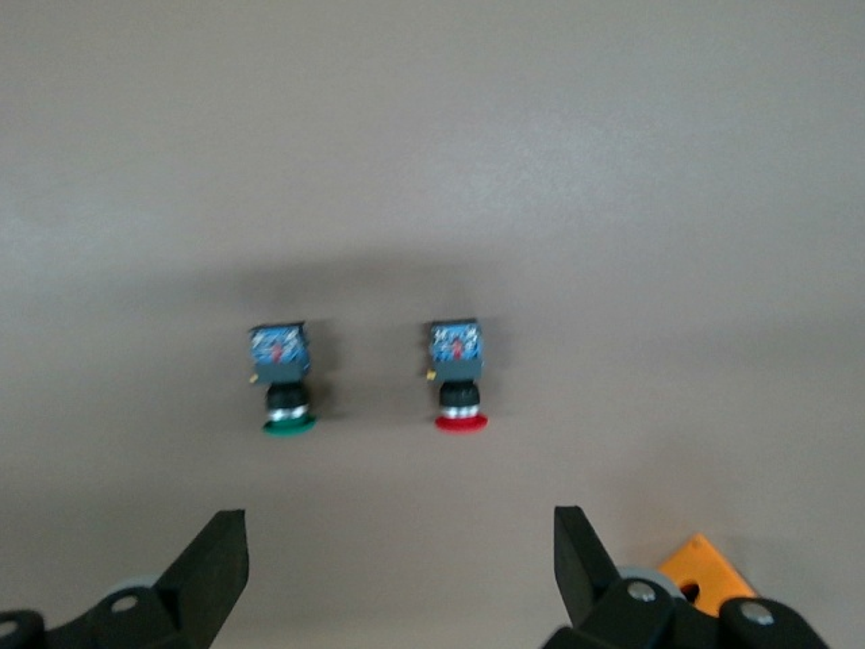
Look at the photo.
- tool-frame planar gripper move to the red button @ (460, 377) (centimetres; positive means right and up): (+3.0, +0.1)
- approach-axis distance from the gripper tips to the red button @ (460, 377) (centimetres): 20.1
